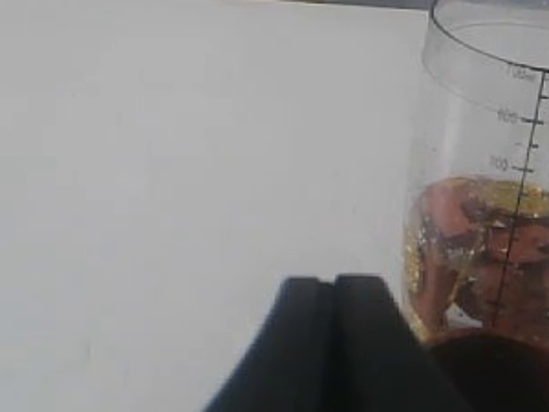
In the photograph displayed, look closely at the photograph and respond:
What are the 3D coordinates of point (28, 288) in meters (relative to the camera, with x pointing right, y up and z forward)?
(-0.110, -0.036, 0.421)

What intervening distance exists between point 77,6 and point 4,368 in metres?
0.385

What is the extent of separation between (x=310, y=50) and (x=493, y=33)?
0.307 metres

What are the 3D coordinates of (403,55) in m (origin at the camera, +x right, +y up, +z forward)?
(0.096, 0.110, 0.656)

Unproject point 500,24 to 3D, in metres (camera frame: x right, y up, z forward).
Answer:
(0.092, 0.073, 0.356)

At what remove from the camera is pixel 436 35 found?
312mm

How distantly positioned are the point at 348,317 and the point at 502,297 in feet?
0.844

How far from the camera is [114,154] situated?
0.518m

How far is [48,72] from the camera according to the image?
0.596 metres

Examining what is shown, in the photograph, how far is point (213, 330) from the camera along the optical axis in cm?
40.4

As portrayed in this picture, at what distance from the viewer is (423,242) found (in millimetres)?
362

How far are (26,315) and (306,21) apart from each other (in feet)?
1.230

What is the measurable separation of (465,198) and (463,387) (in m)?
0.068

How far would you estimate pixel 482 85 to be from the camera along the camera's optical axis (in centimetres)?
30.2

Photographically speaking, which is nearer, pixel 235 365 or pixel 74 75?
pixel 235 365

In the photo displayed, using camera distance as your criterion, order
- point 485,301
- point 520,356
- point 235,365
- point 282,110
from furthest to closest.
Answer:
point 282,110 > point 235,365 > point 485,301 > point 520,356

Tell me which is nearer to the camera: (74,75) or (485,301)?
(485,301)

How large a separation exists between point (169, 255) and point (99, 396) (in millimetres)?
91

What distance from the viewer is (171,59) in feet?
2.057

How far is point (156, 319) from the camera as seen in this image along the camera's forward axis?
40.9cm

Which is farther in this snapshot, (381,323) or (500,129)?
(500,129)

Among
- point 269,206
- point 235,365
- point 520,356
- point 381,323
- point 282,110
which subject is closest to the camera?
point 381,323

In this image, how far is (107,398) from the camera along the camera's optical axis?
37.2cm
